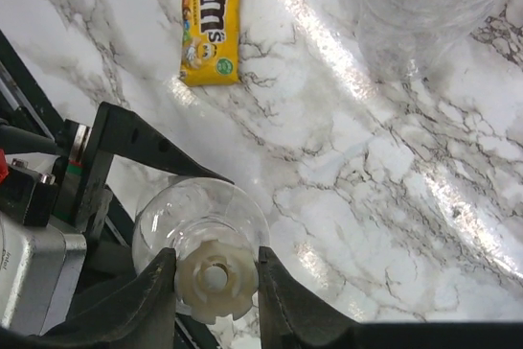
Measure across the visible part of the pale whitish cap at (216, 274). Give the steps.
Physical span ≈ 2.7 cm
Edges: (216, 241), (216, 316)
Span in pixels = 316 - 241 = 75 px
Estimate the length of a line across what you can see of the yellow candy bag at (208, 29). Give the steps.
Physical span ≈ 5.1 cm
Edges: (183, 29), (237, 30)
Span in pixels = √((237 - 183)² + (30 - 29)²) = 54 px
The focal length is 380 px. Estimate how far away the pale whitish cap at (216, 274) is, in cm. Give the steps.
Distance = focal length × physical span / span in pixels = 380 × 2.7 / 75 = 13.7 cm
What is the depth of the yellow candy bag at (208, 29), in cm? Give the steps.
Distance = focal length × physical span / span in pixels = 380 × 5.1 / 54 = 35.9 cm
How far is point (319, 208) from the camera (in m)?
0.361
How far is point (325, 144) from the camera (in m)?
0.348
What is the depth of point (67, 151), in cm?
17.6
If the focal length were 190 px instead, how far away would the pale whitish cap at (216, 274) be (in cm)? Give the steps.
Distance = focal length × physical span / span in pixels = 190 × 2.7 / 75 = 6.8 cm
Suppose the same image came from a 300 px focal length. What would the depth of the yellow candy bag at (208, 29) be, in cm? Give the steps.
Distance = focal length × physical span / span in pixels = 300 × 5.1 / 54 = 28.3 cm
